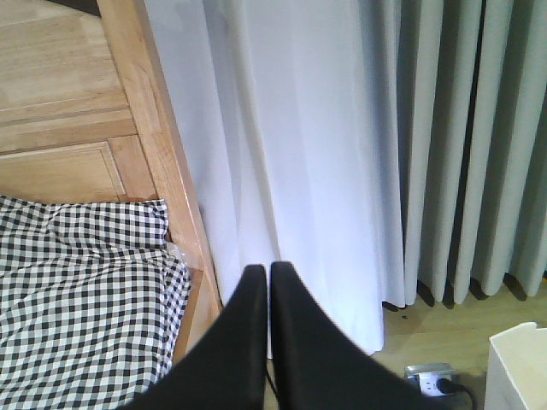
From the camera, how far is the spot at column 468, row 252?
1171 mm
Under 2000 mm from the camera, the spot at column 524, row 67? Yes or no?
Yes
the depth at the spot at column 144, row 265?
789 mm
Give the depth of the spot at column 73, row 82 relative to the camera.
782 mm
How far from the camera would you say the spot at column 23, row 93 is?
793 mm
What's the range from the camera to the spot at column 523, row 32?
927 mm
